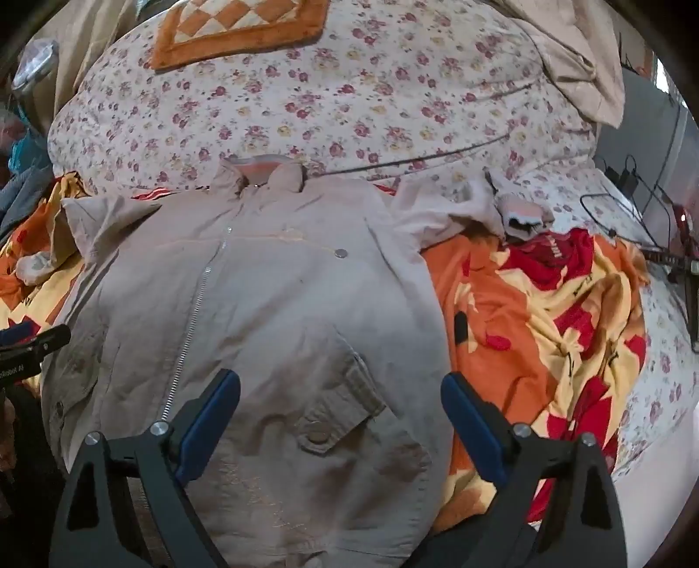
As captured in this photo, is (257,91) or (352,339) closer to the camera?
(352,339)

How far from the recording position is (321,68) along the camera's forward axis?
1.221 feet

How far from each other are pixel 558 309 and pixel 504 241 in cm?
11.7

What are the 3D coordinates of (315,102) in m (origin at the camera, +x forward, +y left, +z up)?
(0.399, 0.043, 0.363)

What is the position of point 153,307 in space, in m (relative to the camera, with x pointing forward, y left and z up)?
(0.225, 0.187, -0.010)

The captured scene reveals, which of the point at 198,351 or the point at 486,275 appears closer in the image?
the point at 198,351

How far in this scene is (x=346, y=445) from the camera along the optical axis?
0.159 m

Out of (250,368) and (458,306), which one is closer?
(250,368)

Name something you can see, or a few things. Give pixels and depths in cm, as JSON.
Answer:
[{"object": "floral quilt", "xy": [328, 101], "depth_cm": 39.9}]

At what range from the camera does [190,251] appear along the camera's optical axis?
0.290m

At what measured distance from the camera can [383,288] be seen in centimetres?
25.6

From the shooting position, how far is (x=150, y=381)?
0.572 ft

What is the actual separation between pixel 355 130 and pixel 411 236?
0.278m

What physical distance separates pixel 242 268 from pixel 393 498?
254 mm

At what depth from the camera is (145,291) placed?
9.43 inches

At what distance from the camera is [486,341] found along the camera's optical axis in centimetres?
20.3

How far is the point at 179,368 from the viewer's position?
0.609 ft

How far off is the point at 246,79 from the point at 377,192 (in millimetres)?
366
